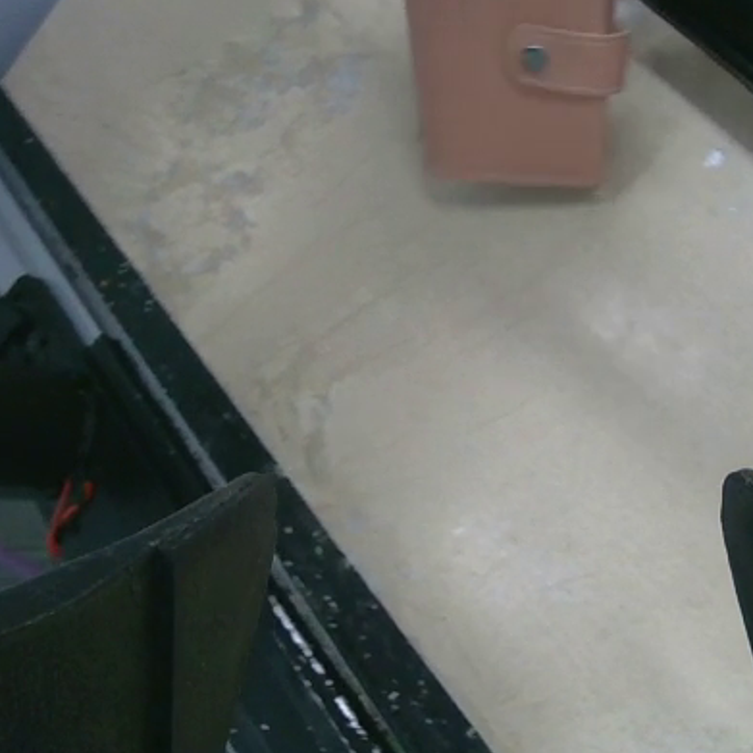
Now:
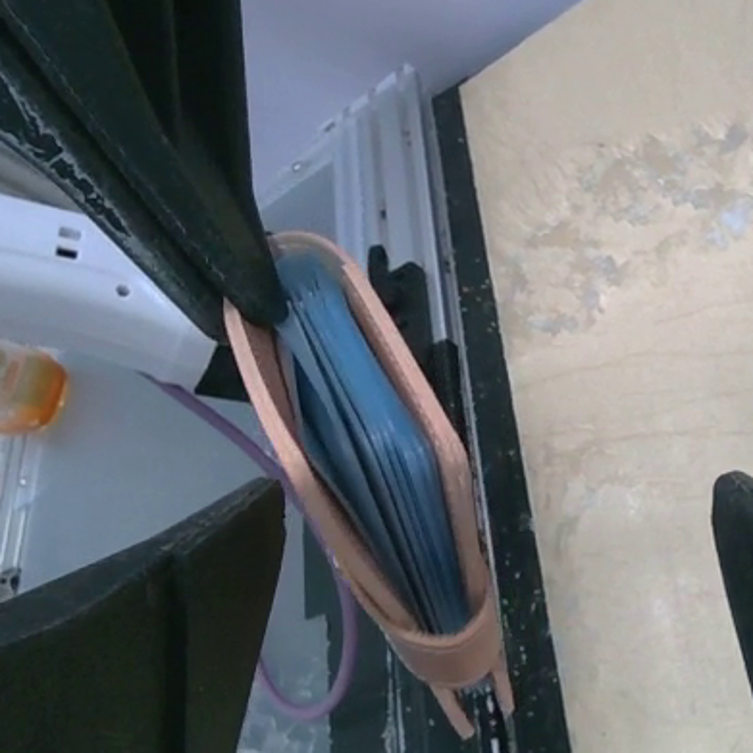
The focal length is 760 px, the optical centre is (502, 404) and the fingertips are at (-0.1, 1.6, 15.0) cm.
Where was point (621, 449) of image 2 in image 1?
[333, 342]
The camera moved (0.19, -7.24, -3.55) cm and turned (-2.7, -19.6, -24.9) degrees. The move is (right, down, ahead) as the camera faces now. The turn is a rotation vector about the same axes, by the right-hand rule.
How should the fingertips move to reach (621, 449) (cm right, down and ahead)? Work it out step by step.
Same point in image 1: (333, 342)
Lens distortion: small
Without the rotation = (333, 342) rotated by (2.7, 19.6, 24.9) degrees = (637, 298)
Disparity in y = 298 − 449 = -151 px
Pixels from centre = 298 − 404 = -106 px
Depth = (focal length × move down − pixels from centre × move ahead) / disparity = (760 × (-7.24) − (-106) × (-3.55)) / (-151) = (-5502.4 − 376.3) / (-151) = -5878.7 / (-151) = 38.9 cm
Right of the camera = (x − centre x) × depth / focal length = (621 − 502) × 38.9 / 760 = 6.1 cm
Down from the camera = (y − centre y) × depth / focal length = (449 − 404) × 38.9 / 760 = 2.3 cm
From the fingertips = (right, down, depth) − fingertips = (6.1, 2.3, 38.9) − (-0.1, 1.6, 15.0) = (6.2, 0.7, 23.9) cm
Is that point where the fingertips would close? no
